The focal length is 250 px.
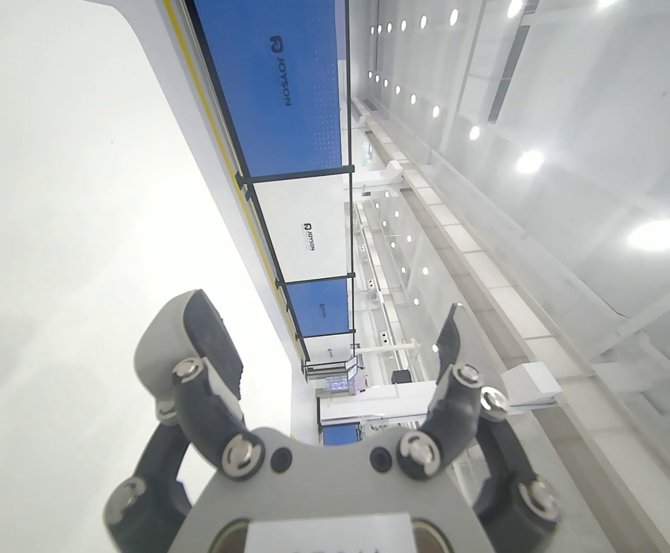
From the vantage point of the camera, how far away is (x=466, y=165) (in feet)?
16.658

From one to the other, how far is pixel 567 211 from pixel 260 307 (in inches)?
184.34

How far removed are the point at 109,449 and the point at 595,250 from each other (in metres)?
4.759

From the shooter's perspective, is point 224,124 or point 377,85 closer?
point 224,124

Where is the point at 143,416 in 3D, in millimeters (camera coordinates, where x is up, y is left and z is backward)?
(-134, 200, -251)

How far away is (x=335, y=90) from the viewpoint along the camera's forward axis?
178.3 cm

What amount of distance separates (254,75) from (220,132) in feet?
1.594

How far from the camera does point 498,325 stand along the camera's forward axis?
13.895 ft

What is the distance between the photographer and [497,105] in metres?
4.321

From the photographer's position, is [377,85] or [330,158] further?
[377,85]

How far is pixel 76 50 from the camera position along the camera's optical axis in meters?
0.201

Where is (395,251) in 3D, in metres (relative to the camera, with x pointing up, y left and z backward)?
(1.255, -2.102, -7.483)

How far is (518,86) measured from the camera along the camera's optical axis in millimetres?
3898

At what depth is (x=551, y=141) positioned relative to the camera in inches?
137.49

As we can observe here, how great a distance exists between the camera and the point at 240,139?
1.992 metres

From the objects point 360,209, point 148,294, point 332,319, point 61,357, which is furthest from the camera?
point 360,209

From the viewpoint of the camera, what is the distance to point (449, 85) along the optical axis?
5260 mm

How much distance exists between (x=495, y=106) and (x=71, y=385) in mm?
6381

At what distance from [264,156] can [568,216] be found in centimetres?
423.7

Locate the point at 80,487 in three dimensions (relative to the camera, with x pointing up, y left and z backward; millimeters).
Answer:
(-156, 199, -176)

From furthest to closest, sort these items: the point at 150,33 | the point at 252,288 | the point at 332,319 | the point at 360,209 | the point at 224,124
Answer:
the point at 360,209, the point at 332,319, the point at 224,124, the point at 150,33, the point at 252,288

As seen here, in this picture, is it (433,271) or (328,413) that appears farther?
(433,271)

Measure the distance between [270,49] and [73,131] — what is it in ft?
6.832
